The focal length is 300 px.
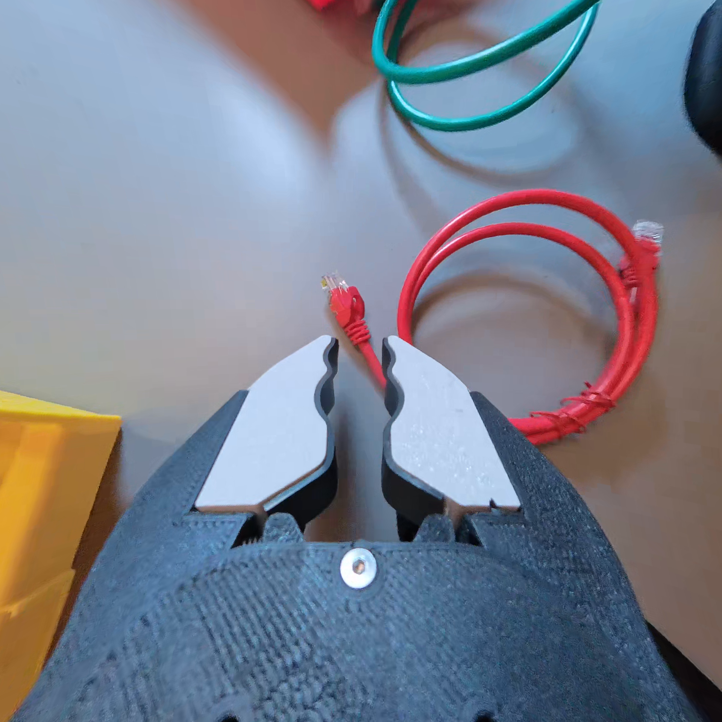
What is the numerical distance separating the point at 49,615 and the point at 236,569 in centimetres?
13.9

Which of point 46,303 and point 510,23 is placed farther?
point 510,23

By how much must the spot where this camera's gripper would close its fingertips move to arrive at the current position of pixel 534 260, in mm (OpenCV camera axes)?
(98, -48, 27)

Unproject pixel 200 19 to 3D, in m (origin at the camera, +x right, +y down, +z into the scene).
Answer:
(-0.100, -0.213, 0.189)

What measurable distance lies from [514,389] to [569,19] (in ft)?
0.515

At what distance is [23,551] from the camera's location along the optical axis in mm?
100

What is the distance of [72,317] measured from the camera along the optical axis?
0.162 metres

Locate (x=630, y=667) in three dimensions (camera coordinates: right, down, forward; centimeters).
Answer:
(3.8, 4.4, 4.3)

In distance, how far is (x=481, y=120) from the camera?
0.163 metres

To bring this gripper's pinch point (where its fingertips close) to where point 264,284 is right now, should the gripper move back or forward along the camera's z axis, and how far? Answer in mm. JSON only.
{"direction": "forward", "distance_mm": 22}

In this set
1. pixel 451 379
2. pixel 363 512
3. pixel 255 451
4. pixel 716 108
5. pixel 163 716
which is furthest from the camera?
pixel 716 108

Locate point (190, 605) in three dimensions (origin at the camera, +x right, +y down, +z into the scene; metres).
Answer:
(-0.026, 0.037, 0.045)

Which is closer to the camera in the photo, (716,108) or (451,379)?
(451,379)

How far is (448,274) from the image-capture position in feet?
0.554

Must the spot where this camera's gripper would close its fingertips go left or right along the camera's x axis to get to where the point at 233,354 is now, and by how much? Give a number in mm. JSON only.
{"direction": "left", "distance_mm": 67}

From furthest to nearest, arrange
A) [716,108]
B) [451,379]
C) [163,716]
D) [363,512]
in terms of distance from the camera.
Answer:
[716,108]
[363,512]
[451,379]
[163,716]

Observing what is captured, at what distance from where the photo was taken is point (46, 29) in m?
0.185

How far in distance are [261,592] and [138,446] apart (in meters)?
0.144

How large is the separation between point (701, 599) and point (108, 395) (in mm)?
312

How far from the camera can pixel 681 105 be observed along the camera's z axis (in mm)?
186

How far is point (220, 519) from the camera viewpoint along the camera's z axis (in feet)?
0.199

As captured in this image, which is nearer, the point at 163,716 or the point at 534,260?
the point at 163,716

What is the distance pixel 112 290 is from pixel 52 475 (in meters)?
0.102

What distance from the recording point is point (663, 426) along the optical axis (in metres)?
0.159

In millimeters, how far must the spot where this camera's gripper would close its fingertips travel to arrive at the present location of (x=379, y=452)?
58

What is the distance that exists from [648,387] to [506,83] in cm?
19.7

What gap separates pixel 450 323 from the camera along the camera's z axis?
16.5cm
